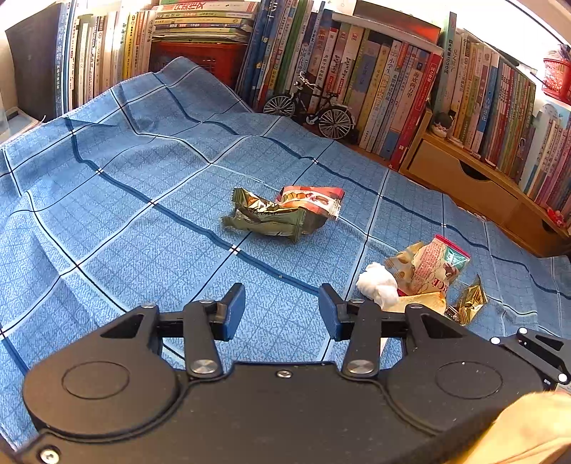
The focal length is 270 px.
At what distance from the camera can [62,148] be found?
0.256 m

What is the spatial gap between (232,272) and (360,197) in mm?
212

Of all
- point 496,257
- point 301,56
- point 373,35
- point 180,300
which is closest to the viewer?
point 180,300

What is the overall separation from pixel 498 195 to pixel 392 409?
20.33 inches

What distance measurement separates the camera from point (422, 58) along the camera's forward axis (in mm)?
348

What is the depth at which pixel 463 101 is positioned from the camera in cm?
38.1

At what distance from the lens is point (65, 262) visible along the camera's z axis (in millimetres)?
183

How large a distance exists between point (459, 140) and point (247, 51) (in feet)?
1.446

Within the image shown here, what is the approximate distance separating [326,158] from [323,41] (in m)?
0.233

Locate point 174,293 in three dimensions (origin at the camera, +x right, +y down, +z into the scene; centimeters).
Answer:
(-8.7, 5.4, 19.5)

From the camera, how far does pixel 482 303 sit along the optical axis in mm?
224

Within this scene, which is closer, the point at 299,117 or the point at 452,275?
the point at 452,275

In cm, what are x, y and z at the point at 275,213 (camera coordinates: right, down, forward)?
(-0.8, -1.1, 24.3)

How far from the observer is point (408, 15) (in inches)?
12.83

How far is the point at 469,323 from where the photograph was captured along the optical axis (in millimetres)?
225

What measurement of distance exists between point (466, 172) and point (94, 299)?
1.838ft

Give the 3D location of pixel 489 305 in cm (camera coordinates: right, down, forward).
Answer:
(25.0, 9.8, 24.1)

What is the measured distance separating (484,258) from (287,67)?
47.5 centimetres

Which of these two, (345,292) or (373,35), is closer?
(345,292)

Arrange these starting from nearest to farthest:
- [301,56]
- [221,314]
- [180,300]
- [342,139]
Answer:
[221,314] → [180,300] → [301,56] → [342,139]

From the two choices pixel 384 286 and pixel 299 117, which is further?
pixel 299 117

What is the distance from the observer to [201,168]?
325 mm

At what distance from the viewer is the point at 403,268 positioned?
247 mm
